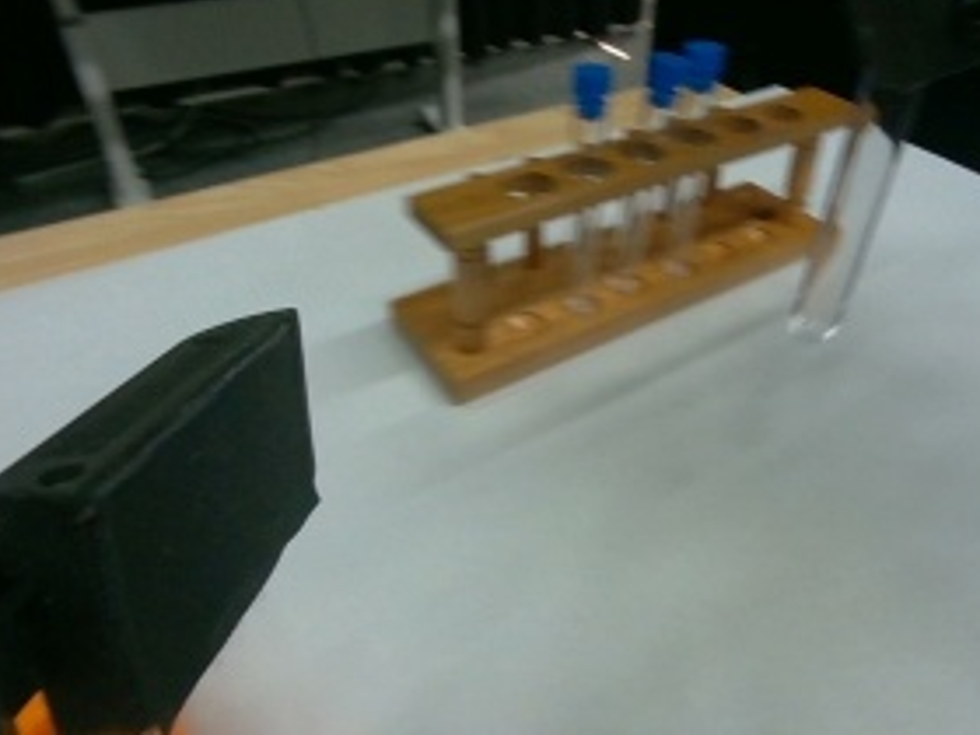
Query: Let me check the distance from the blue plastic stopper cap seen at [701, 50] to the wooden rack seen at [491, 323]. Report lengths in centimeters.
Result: ~15.4 centimeters
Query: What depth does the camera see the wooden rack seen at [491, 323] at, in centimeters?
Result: ~34.9 centimeters
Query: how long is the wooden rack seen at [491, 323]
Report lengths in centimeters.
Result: ~23.6 centimeters
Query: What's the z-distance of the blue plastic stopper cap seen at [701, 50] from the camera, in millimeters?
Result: ~336 millimeters
